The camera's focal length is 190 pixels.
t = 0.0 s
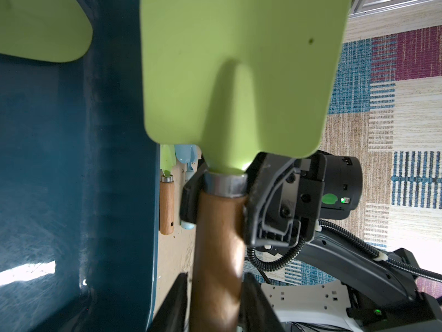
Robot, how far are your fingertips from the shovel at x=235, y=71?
About 8.5 cm.

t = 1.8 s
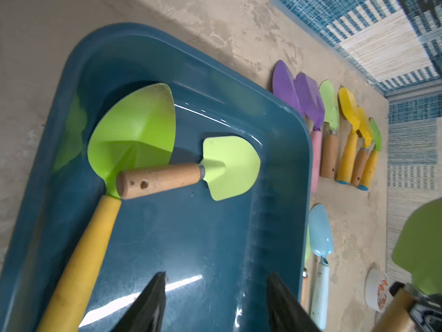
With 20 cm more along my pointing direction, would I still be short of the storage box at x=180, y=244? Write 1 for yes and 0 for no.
0

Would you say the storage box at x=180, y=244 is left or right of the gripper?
Left.

